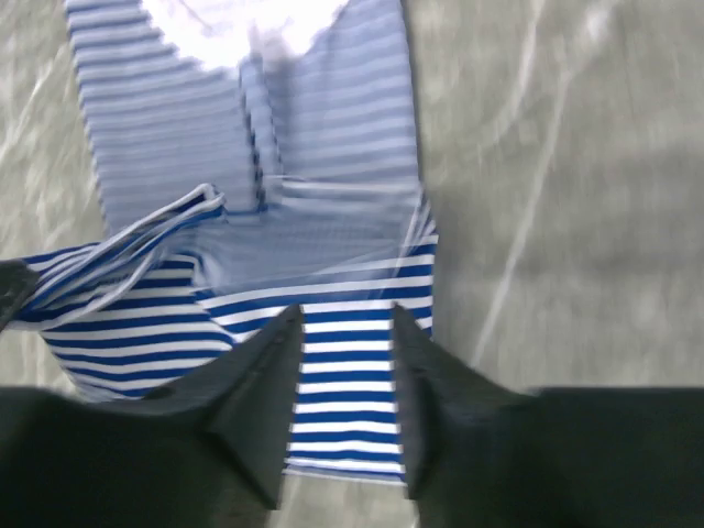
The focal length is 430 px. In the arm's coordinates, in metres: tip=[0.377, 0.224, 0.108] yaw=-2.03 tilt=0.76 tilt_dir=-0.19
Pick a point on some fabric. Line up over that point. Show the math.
Fabric: pixel (123, 307)
Going straight down, the gripper lands at: (393, 271)
Gap right in the image ≈ -0.156 m
Gap up in the image ≈ -0.025 m
Image right, in the arm's axes = (cos(yaw), sin(yaw)) = (cos(-2.03), sin(-2.03)) = (-0.443, -0.896)
Image up, in the arm's axes = (-sin(yaw), cos(yaw)) = (0.896, -0.443)
Move = gap right × image right + gap up × image up = -0.156 × (-0.443, -0.896) + (-0.025) × (0.896, -0.443) = (0.047, 0.151) m
New position = tip + move = (0.377, 0.224) + (0.047, 0.151) = (0.424, 0.375) m
Distance to move = √(0.047² + 0.151²) = 0.158 m
Lined up to begin with (within 0.02 m)? 0.158 ≥ 0.02, so no
